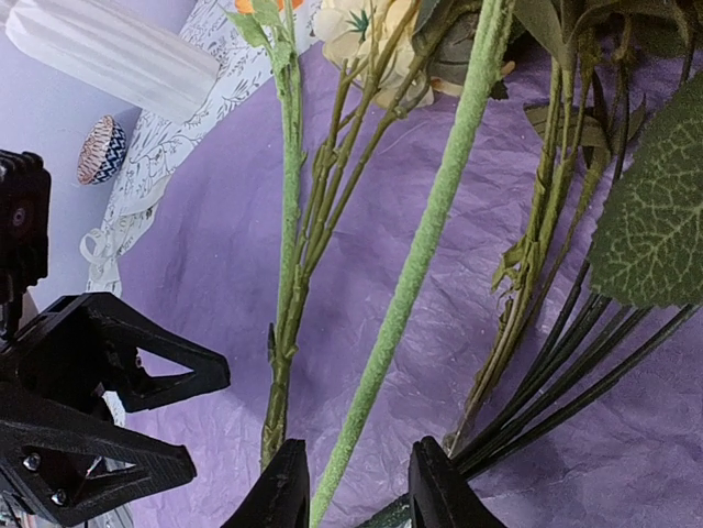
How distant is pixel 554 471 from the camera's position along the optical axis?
3.53 inches

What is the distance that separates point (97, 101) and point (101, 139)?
3.95 inches

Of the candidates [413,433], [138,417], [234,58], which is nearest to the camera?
[413,433]

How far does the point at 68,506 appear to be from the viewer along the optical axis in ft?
0.308

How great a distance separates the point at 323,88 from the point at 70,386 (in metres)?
0.208

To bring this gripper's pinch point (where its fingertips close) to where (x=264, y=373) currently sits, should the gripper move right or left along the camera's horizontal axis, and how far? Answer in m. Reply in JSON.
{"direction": "left", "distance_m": 0.046}

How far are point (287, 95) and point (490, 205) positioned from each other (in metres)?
0.142

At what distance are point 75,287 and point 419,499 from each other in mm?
673

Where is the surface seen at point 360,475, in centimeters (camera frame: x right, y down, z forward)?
(0.3, 8.6, 13.4)

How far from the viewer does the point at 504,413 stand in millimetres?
93

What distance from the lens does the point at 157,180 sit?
1.157ft

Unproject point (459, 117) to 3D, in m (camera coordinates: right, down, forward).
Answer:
(0.031, -0.041, 0.099)

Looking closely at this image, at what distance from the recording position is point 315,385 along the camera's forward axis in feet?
0.520

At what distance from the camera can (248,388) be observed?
0.609 feet

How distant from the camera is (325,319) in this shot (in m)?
0.162

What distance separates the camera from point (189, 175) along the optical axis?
268 mm

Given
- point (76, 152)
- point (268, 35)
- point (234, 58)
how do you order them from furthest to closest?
1. point (76, 152)
2. point (234, 58)
3. point (268, 35)

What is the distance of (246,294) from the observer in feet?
0.667

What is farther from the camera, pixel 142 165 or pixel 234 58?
pixel 142 165

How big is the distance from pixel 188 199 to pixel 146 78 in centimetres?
13.5

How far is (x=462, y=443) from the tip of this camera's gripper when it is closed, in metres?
0.039

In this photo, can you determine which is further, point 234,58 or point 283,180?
point 234,58

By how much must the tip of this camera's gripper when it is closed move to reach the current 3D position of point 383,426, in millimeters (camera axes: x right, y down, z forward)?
(10, 10, 39)

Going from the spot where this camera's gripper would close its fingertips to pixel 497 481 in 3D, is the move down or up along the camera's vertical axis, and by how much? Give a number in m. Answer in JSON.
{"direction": "down", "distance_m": 0.018}

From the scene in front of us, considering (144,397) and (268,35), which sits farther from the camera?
(268,35)

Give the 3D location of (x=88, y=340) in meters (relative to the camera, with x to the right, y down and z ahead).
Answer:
(-0.130, 0.038, 0.149)

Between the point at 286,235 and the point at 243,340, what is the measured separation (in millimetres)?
63
